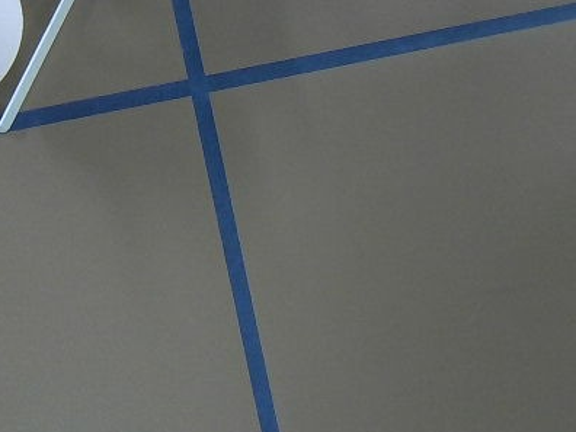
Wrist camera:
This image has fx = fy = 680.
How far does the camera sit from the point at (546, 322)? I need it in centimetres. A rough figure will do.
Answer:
The point at (546, 322) sits about 40 cm away.
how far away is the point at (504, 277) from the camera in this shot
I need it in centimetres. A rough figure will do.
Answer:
The camera is 39 cm from the point at (504, 277).
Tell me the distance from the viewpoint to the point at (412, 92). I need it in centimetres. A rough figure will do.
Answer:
It's 39 cm away.
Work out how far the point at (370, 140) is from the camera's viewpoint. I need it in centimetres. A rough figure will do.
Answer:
Estimated at 39 cm.
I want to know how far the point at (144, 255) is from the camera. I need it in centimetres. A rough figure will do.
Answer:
The camera is 38 cm from the point at (144, 255).
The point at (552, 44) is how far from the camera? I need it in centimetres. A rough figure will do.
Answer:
I'd say 39 cm.
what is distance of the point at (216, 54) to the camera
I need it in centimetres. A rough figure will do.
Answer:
Looks like 38 cm.
